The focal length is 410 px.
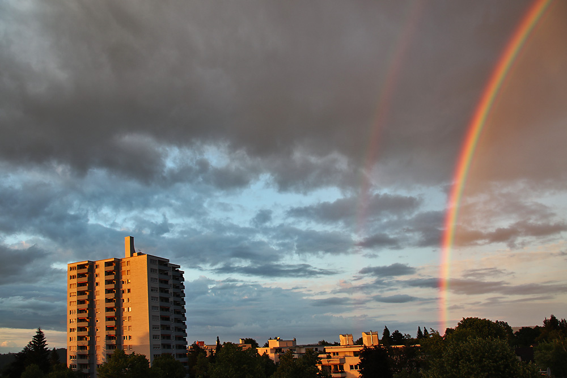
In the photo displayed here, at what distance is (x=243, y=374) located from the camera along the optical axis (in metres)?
59.5

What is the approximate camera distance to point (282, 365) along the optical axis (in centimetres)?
6519

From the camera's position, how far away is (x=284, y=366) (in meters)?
65.0

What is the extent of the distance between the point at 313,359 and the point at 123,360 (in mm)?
31152

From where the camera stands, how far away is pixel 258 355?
70.1 meters

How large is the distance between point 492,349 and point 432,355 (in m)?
36.2

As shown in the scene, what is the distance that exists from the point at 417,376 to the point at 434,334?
29.0 feet

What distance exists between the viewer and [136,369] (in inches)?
2692

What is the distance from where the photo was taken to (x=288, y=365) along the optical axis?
64875mm

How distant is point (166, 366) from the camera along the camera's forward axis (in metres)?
79.1

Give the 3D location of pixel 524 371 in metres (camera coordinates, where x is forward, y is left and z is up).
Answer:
(37.00, -21.52, -16.29)

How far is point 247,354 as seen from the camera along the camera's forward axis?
61.7 m

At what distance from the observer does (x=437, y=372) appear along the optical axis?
42.3 meters

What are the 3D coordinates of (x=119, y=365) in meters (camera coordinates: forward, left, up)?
(67.50, 26.62, -28.69)

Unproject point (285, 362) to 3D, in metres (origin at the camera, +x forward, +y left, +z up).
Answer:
(65.38, -0.31, -27.43)

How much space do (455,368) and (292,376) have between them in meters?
29.5
